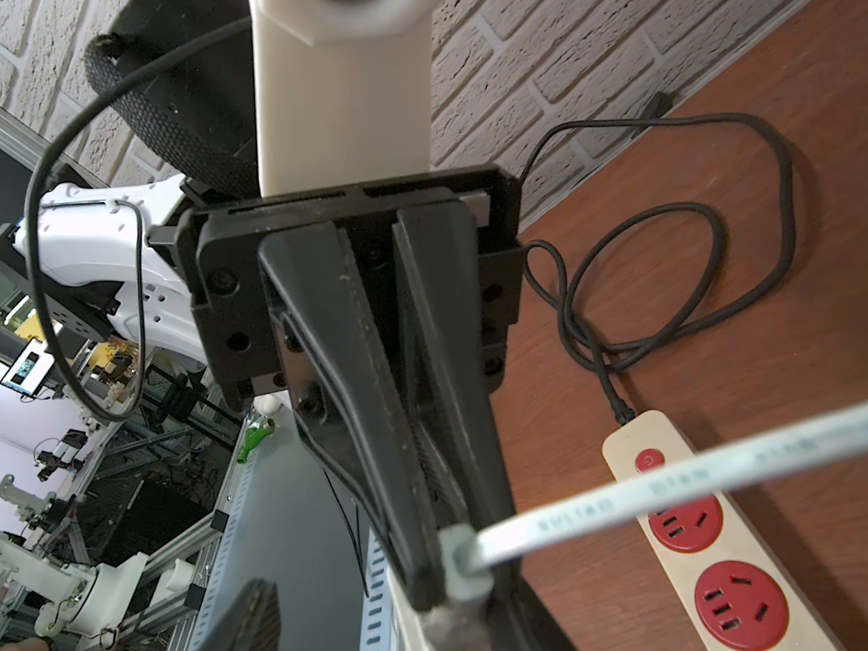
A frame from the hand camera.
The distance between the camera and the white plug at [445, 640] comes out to 9.2 centimeters.
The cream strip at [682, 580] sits 22.1 centimeters from the gripper's fingertips.
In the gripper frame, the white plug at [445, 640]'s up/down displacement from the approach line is 0.2 centimeters down.
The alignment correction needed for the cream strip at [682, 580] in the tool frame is 15.1 centimeters right and 12.4 centimeters down.
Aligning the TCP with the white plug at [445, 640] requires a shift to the right.
